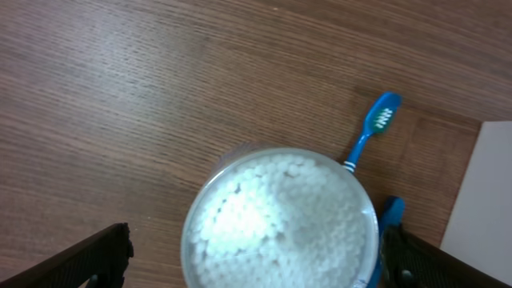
- fingertip-to-toothbrush seen at (379, 116) distance: 5.0 inches
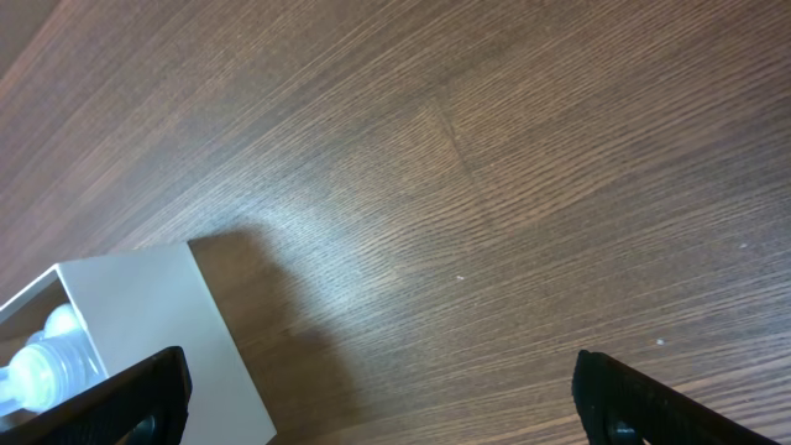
- fingertip-to-bottle seen at (51, 371) distance: 10.2 inches
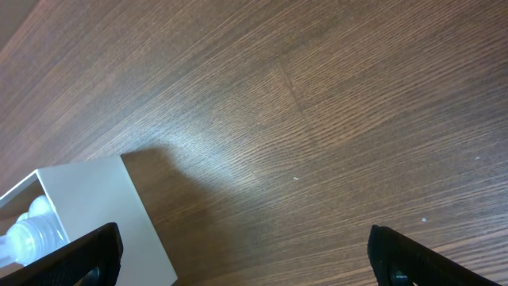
- fingertip-to-bottle seen at (34, 238) distance: 10.2 inches
